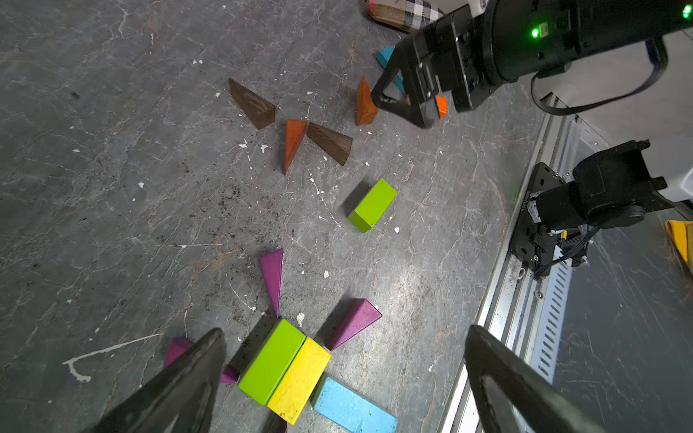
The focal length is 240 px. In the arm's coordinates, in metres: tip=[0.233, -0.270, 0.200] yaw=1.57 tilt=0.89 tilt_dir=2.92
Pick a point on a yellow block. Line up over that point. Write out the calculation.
Yellow block: at (290, 397)
Where the gripper would land: (300, 325)
Error right in the image ≈ -0.007 m
Error up in the image ≈ -0.053 m
Image right, in the arm's axes = (cos(yaw), sin(yaw)) = (cos(1.57), sin(1.57)) = (0.001, 1.000)
Image up, in the arm's axes = (-sin(yaw), cos(yaw)) = (-1.000, 0.001)
Move = error right × image right + error up × image up = -0.007 × (0.001, 1.000) + (-0.053) × (-1.000, 0.001) = (0.053, -0.007) m
Goal = tip + move = (0.233, -0.270) + (0.053, -0.007) = (0.286, -0.277) m
Length of the move = √(0.053² + (-0.007)²) = 0.053 m
Lined up already (within 0.02 m)? 0.053 ≥ 0.02, so no
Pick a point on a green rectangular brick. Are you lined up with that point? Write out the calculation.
Green rectangular brick: at (270, 363)
Where the gripper would land: (300, 325)
Error right in the image ≈ -0.026 m
Error up in the image ≈ -0.027 m
Image right, in the arm's axes = (cos(yaw), sin(yaw)) = (cos(1.57), sin(1.57)) = (0.001, 1.000)
Image up, in the arm's axes = (-sin(yaw), cos(yaw)) = (-1.000, 0.001)
Move = error right × image right + error up × image up = -0.026 × (0.001, 1.000) + (-0.027) × (-1.000, 0.001) = (0.027, -0.026) m
Goal = tip + move = (0.233, -0.270) + (0.027, -0.026) = (0.260, -0.296) m
Length of the move = √(0.027² + (-0.026)²) = 0.037 m
Lined up (within 0.02 m)? 0.037 ≥ 0.02, so no
